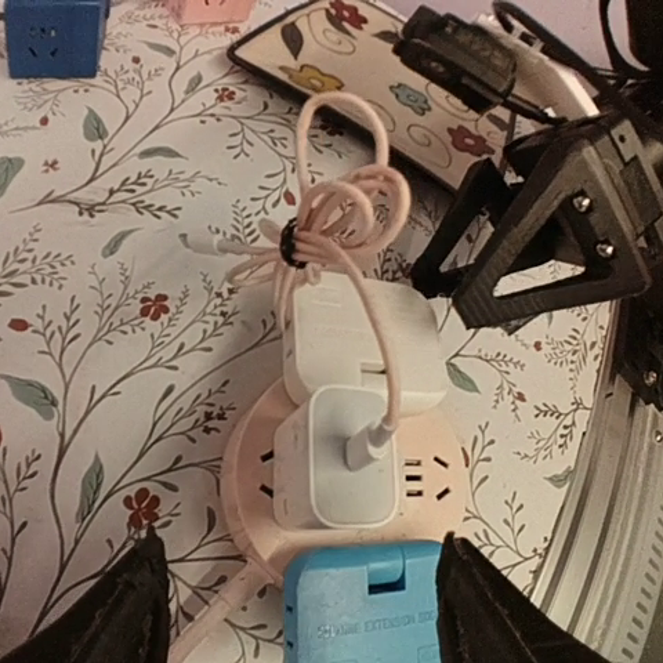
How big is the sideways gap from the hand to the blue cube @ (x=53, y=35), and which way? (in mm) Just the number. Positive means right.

-147

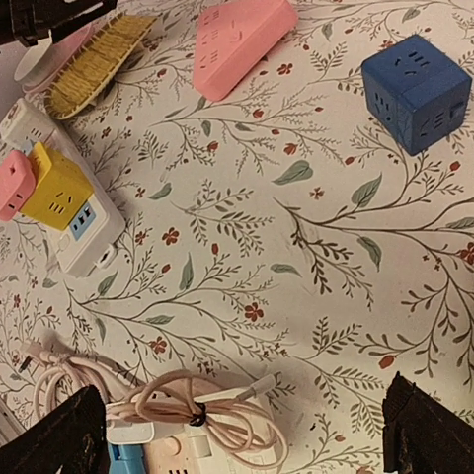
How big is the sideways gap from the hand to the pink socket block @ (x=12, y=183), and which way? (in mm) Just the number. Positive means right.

-207

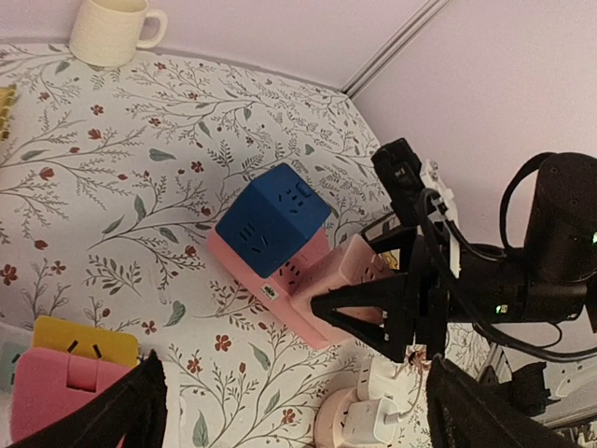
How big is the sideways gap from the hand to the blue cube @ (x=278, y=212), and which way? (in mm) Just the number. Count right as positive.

-13

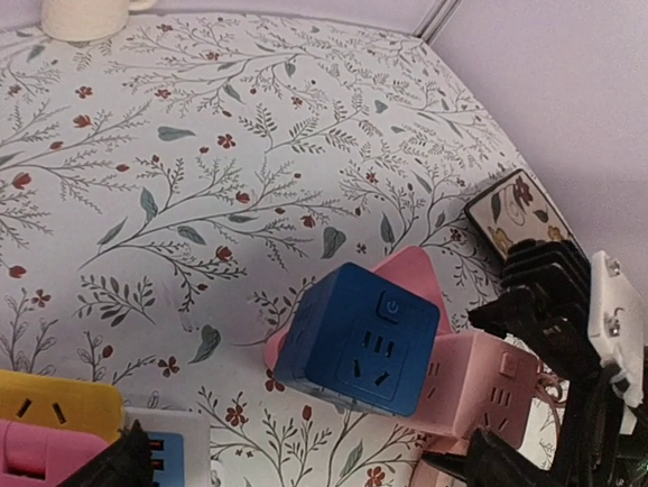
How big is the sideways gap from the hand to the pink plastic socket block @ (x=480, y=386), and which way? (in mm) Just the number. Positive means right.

90

